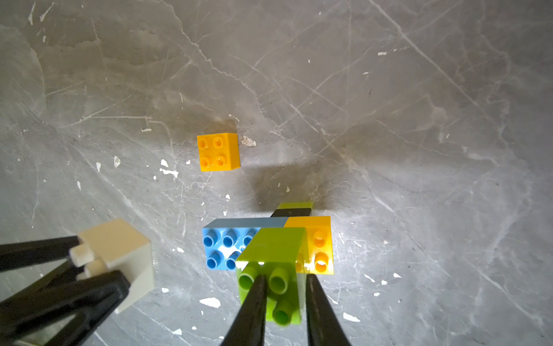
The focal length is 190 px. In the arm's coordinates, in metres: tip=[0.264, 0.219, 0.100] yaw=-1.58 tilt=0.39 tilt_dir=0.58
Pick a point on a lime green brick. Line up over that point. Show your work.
Lime green brick: at (275, 255)
Going straight down, the gripper lands at: (285, 283)
Error right in the picture ~ -0.004 m
Error up in the picture ~ 0.014 m
Picture right, in the arm's axes = (cos(yaw), sin(yaw)) = (cos(-1.58), sin(-1.58)) = (-0.009, -1.000)
Picture up, in the arm's axes = (-sin(yaw), cos(yaw)) = (1.000, -0.009)
Move = error right * picture right + error up * picture up = -0.004 * (-0.009, -1.000) + 0.014 * (1.000, -0.009) = (0.014, 0.004) m
Goal = tip + move = (0.264, 0.219) + (0.014, 0.004) = (0.278, 0.223) m
Length of the move = sqrt(0.014**2 + 0.004**2) = 0.015 m
Lined up before the move (within 0.02 m)? 0.015 < 0.02, so yes
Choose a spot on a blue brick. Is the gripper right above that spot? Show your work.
Blue brick: at (227, 234)
Going straight down, the gripper lands at: (285, 283)
Error right in the picture ~ -0.051 m
Error up in the picture ~ 0.003 m
Picture right, in the arm's axes = (cos(yaw), sin(yaw)) = (cos(-1.58), sin(-1.58)) = (-0.009, -1.000)
Picture up, in the arm's axes = (-sin(yaw), cos(yaw)) = (1.000, -0.009)
Move = error right * picture right + error up * picture up = -0.051 * (-0.009, -1.000) + 0.003 * (1.000, -0.009) = (0.003, 0.051) m
Goal = tip + move = (0.264, 0.219) + (0.003, 0.051) = (0.267, 0.270) m
Length of the move = sqrt(0.003**2 + 0.051**2) = 0.051 m
Lined up (within 0.02 m)? 0.051 >= 0.02, so no
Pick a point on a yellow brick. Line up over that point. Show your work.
Yellow brick: at (217, 147)
Going straight down, the gripper lands at: (285, 283)
Error right in the picture ~ -0.078 m
Error up in the picture ~ 0.061 m
Picture right, in the arm's axes = (cos(yaw), sin(yaw)) = (cos(-1.58), sin(-1.58)) = (-0.009, -1.000)
Picture up, in the arm's axes = (-sin(yaw), cos(yaw)) = (1.000, -0.009)
Move = error right * picture right + error up * picture up = -0.078 * (-0.009, -1.000) + 0.061 * (1.000, -0.009) = (0.062, 0.077) m
Goal = tip + move = (0.264, 0.219) + (0.062, 0.077) = (0.326, 0.296) m
Length of the move = sqrt(0.062**2 + 0.077**2) = 0.099 m
Lined up before the move (within 0.02 m)? 0.099 >= 0.02, so no
